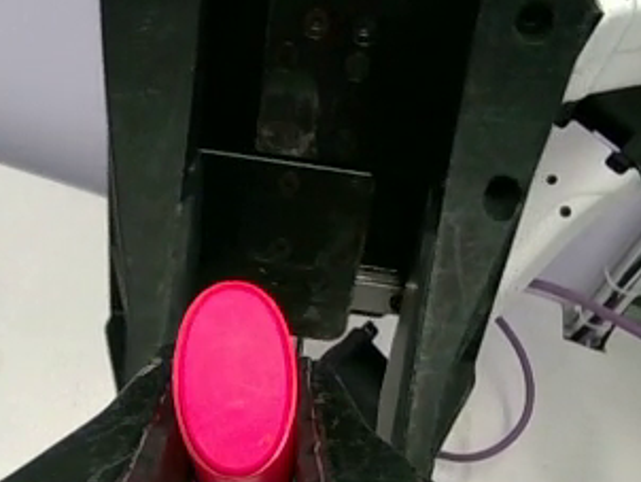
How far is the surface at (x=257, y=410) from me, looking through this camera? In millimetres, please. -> 112
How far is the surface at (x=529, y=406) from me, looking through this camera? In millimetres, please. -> 777
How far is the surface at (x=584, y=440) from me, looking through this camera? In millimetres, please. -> 779
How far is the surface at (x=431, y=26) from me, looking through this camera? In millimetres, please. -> 174
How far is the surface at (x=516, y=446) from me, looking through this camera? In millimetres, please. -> 744
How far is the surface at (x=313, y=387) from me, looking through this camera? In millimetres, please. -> 119
